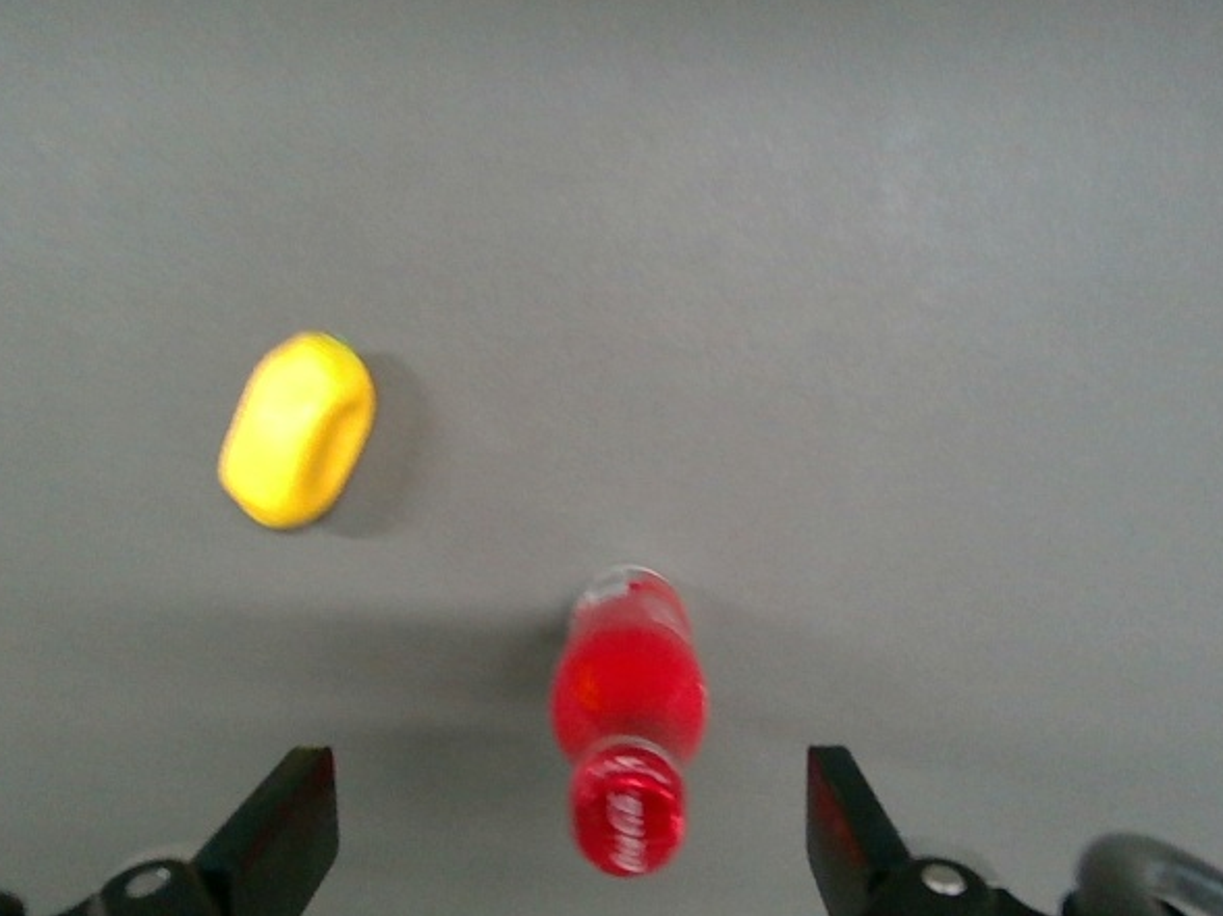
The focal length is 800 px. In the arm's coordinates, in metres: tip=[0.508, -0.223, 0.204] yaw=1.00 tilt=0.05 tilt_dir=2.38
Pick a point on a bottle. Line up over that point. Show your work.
Bottle: at (628, 715)
Spot straight below the gripper: (581, 619)
Gap right in the image ≈ 0.015 m
Gap up in the image ≈ -0.012 m
Image right, in the arm's axes = (cos(yaw), sin(yaw)) = (cos(1.00), sin(1.00)) = (0.540, 0.841)
Image up, in the arm's axes = (-sin(yaw), cos(yaw)) = (-0.841, 0.540)
Move = gap right × image right + gap up × image up = 0.015 × (0.540, 0.841) + (-0.012) × (-0.841, 0.540) = (0.018, 0.006) m
Target = tip + move = (0.508, -0.223) + (0.018, 0.006) = (0.526, -0.217) m
Distance to move = √(0.018² + 0.006²) = 0.019 m
Lined up before the move (within 0.02 m)? 0.019 < 0.02, so yes
